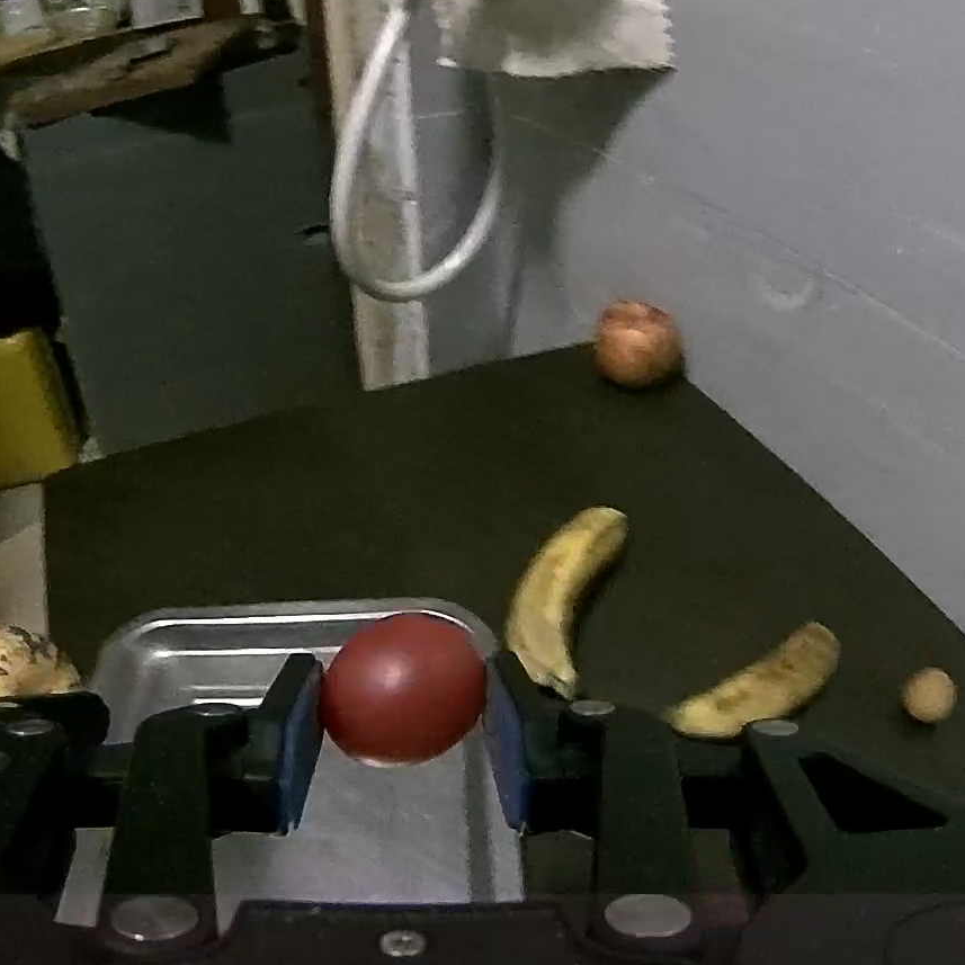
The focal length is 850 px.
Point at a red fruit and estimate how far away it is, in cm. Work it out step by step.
Pixel: (402, 694)
Opposite edges: (401, 613), (401, 762)
Apparent size = 762 − 613 = 149 px
Real size ≈ 2.6 cm
Depth = focal length × real size / apparent size = 850 × 2.6 / 149 = 14.8 cm
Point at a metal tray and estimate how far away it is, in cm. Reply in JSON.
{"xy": [383, 837], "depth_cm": 34.7}
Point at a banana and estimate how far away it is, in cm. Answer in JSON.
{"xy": [552, 588], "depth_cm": 41.7}
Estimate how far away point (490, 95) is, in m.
0.768
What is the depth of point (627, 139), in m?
0.609
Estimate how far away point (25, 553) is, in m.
1.621
